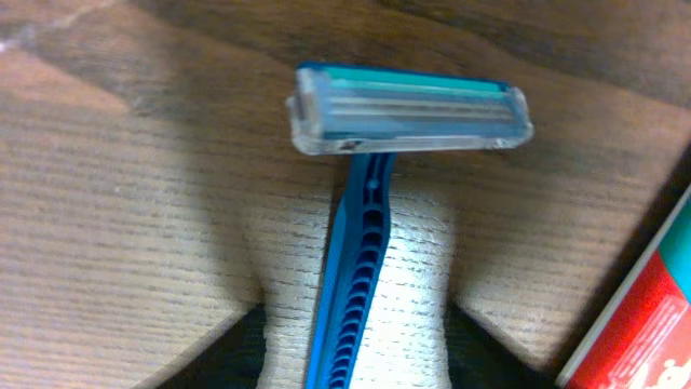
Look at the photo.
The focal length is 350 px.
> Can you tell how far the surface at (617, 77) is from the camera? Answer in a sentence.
Relative to the camera, the surface at (617, 77) sits at a depth of 6.7cm.
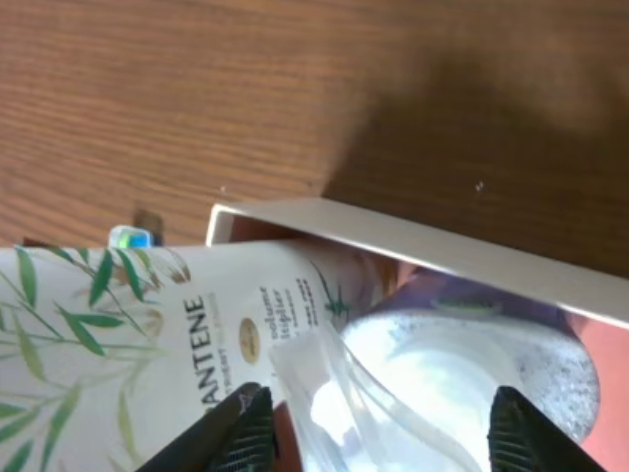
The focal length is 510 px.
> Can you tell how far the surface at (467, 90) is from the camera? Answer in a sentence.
Relative to the camera, the surface at (467, 90) sits at a depth of 23.4cm.
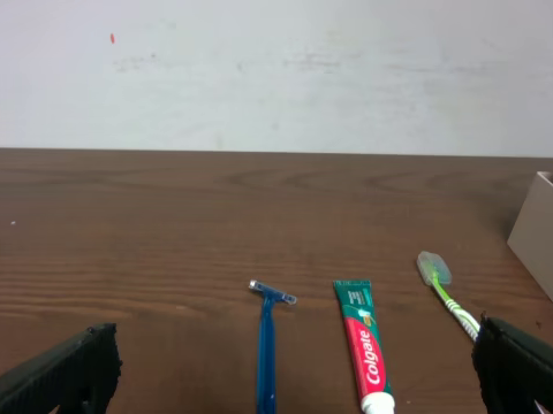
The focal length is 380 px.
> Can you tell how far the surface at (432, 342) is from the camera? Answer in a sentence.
Relative to the camera, the surface at (432, 342) sits at a depth of 30.0cm.
